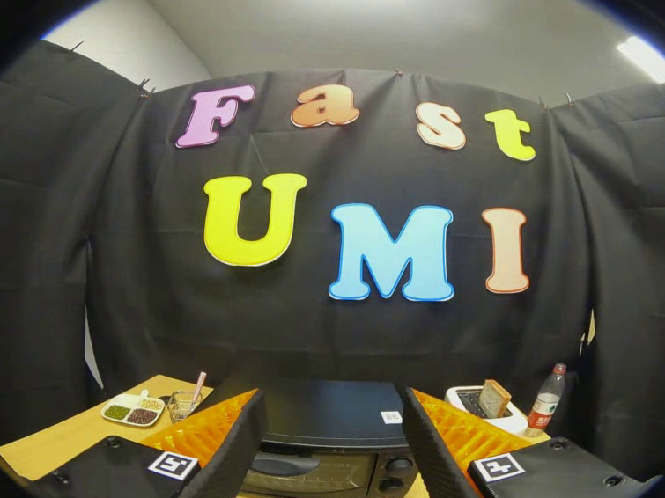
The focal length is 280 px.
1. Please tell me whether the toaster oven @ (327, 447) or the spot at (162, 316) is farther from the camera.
the spot at (162, 316)
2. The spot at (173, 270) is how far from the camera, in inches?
29.7 in
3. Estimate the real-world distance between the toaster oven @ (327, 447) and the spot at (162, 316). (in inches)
27.7 in
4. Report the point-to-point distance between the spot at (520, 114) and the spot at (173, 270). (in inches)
53.9 in
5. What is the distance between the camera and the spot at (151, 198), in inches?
31.0 in
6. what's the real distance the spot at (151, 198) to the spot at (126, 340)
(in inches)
22.0 in
